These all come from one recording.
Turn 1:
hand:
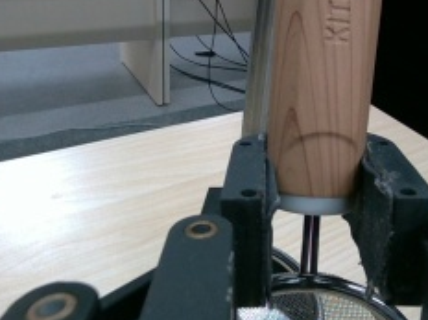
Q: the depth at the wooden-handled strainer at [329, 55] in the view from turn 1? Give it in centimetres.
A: 9.0cm
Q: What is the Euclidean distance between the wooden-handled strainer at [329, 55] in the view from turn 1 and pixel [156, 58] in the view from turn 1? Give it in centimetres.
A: 177.4cm
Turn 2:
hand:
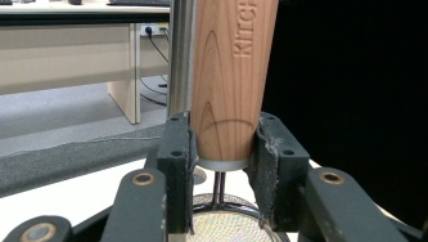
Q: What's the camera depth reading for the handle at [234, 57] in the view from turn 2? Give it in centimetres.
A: 8.9cm
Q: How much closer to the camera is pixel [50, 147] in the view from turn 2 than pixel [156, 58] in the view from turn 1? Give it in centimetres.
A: 27.3cm
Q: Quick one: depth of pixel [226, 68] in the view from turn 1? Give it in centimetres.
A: 226.5cm
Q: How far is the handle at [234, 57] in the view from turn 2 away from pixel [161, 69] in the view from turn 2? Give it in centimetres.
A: 168.5cm
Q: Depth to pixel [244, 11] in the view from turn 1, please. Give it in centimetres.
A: 174.8cm
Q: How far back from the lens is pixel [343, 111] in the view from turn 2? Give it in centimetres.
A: 106.2cm
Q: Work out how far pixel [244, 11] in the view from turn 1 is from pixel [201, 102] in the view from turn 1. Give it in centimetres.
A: 47.1cm
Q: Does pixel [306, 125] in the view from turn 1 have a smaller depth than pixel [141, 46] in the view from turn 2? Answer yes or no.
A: yes
